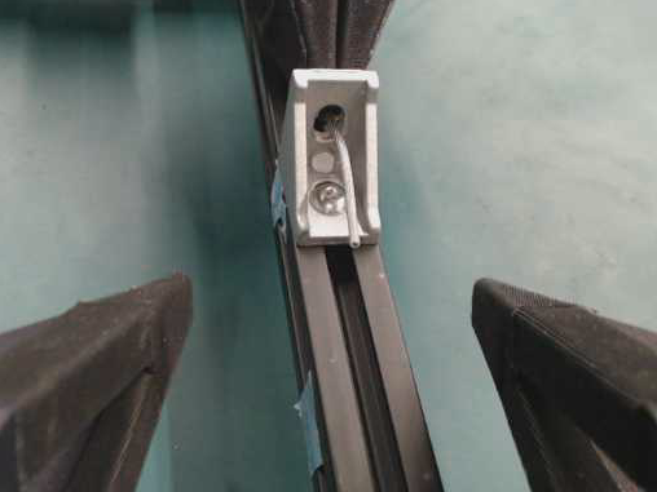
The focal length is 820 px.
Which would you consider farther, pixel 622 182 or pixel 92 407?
pixel 622 182

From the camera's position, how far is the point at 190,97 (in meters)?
0.27

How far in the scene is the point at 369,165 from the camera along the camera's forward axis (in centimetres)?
18.5

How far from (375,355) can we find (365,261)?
0.082 feet

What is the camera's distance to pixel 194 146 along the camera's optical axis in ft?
0.82

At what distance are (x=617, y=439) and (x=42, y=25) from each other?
0.802 feet

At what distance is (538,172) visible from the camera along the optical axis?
26.8cm

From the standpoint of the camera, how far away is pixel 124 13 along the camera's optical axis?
0.29 meters

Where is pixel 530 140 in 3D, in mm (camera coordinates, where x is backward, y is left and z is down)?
(-279, -68, -36)

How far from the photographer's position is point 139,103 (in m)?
0.26

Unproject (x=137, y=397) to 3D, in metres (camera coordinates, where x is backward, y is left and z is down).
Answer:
(-0.139, 0.032, 0.026)

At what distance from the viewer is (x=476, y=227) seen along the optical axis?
24.6 centimetres

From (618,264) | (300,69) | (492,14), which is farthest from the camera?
(492,14)

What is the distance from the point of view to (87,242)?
0.22m

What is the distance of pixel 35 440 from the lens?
0.09 meters

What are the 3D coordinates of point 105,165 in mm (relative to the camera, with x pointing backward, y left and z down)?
(-240, 65, -23)

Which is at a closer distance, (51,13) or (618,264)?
(618,264)

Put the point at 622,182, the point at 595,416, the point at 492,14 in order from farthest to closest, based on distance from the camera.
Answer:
the point at 492,14 > the point at 622,182 > the point at 595,416

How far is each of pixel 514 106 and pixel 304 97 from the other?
0.13 metres

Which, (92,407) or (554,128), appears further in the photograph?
(554,128)

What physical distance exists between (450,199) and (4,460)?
0.18 meters

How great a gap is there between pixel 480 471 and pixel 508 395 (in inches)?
2.03

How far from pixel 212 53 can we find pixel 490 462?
0.551 ft
